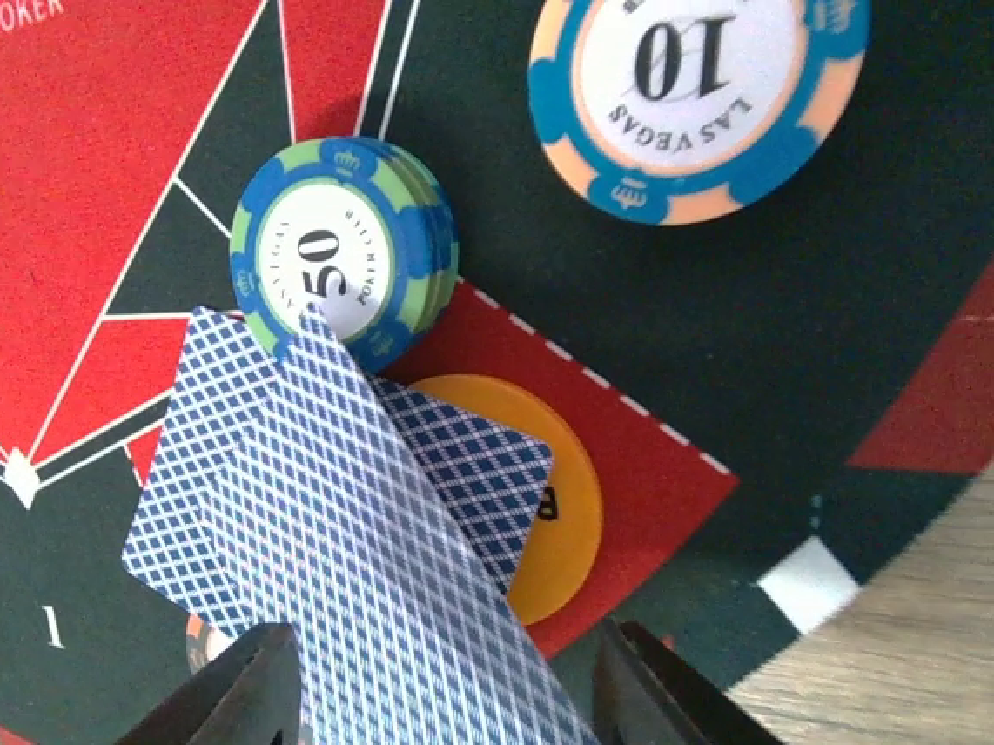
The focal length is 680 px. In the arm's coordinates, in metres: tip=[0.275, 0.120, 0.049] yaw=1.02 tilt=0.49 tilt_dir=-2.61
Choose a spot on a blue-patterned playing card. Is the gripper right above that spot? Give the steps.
Blue-patterned playing card: pixel (443, 721)
Spot straight below the gripper: (456, 649)
Gap right in the image: about 0.000 m
Gap up in the image: about -0.011 m
Image right, in the arm's axes = (cos(yaw), sin(yaw)) = (cos(1.02), sin(1.02)) = (0.523, 0.852)
Image up, in the arm's axes = (-sin(yaw), cos(yaw)) = (-0.852, 0.523)
Move = gap right * image right + gap up * image up = 0.000 * (0.523, 0.852) + (-0.011) * (-0.852, 0.523) = (0.009, -0.006) m
New position = tip + move = (0.275, 0.120) + (0.009, -0.006) = (0.284, 0.114) m
Length of the move = sqrt(0.009^2 + (-0.006)^2) = 0.011 m
Lined up (within 0.02 m)? 0.011 < 0.02, so yes
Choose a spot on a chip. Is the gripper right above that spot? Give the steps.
Chip: pixel (678, 108)
Spot straight below the gripper: (456, 649)
Gap right in the image: about 0.024 m
Gap up in the image: about 0.075 m
Image right, in the arm's axes = (cos(yaw), sin(yaw)) = (cos(1.02), sin(1.02)) = (0.523, 0.852)
Image up, in the arm's axes = (-sin(yaw), cos(yaw)) = (-0.852, 0.523)
Move = gap right * image right + gap up * image up = 0.024 * (0.523, 0.852) + 0.075 * (-0.852, 0.523) = (-0.051, 0.060) m
New position = tip + move = (0.275, 0.120) + (-0.051, 0.060) = (0.224, 0.180) m
Length of the move = sqrt((-0.051)^2 + 0.060^2) = 0.079 m
Lined up (within 0.02 m)? 0.079 >= 0.02, so no
